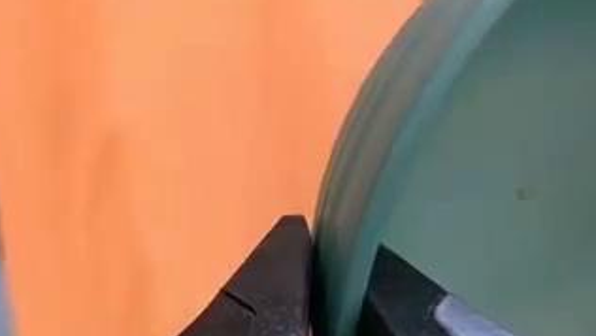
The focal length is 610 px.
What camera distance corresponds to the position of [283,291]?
0.076m

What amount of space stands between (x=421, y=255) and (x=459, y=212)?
0.011 meters

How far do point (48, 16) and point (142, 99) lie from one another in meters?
0.056

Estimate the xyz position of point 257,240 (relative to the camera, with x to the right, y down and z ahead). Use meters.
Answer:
(-0.015, 0.027, 0.231)

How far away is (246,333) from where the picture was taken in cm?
6.6

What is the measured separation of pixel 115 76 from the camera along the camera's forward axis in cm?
24.2

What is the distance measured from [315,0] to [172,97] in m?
0.066

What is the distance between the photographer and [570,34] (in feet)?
0.376

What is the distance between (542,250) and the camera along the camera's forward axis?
0.434ft

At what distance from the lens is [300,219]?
0.343 ft

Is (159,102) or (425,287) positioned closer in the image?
(425,287)

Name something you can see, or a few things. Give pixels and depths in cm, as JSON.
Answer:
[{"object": "shelf", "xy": [178, 53], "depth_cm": 23.4}]

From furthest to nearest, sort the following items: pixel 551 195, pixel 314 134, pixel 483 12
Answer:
pixel 314 134 > pixel 551 195 > pixel 483 12

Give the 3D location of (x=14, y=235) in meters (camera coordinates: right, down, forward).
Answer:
(-0.122, 0.029, 0.259)

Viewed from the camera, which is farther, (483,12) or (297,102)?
(297,102)

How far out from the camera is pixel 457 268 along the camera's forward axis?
124mm

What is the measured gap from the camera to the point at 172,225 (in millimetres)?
239

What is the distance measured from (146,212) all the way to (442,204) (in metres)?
0.151
